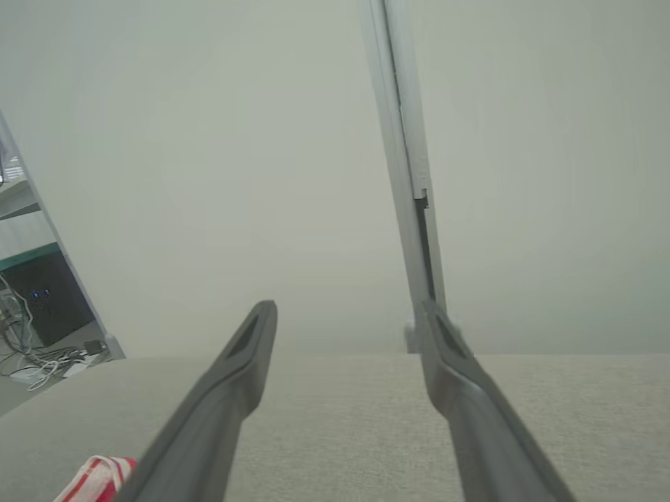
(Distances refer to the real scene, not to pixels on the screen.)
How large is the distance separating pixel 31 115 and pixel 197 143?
52.8 cm

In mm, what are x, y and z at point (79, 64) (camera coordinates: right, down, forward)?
(-579, -422, 796)

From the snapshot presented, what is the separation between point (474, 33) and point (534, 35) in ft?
0.270

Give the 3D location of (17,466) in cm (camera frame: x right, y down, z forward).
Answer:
(-33.5, 22.7, 33.3)

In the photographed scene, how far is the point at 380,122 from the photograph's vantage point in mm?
617

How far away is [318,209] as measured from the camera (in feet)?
2.327

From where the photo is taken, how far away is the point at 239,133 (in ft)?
2.348

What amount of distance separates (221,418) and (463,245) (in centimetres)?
61.7

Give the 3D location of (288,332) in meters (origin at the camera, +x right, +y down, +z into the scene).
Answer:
(-0.119, 0.202, 0.843)

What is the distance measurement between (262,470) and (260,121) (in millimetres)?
612

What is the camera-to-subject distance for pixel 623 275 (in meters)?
0.549

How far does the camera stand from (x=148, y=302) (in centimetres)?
99.4

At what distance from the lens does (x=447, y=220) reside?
624mm

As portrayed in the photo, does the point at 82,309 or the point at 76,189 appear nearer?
the point at 76,189

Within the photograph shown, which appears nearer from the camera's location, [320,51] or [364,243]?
[320,51]

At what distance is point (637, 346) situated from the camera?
0.573m

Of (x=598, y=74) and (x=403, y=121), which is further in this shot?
(x=403, y=121)

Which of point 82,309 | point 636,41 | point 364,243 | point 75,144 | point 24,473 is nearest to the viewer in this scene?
point 24,473

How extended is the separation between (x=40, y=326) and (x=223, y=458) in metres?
2.646

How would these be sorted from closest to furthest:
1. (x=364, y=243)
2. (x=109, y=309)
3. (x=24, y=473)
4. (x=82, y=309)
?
(x=24, y=473)
(x=364, y=243)
(x=109, y=309)
(x=82, y=309)

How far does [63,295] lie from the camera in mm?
2048

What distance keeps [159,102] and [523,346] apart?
0.894m

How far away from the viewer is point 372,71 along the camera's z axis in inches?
23.41
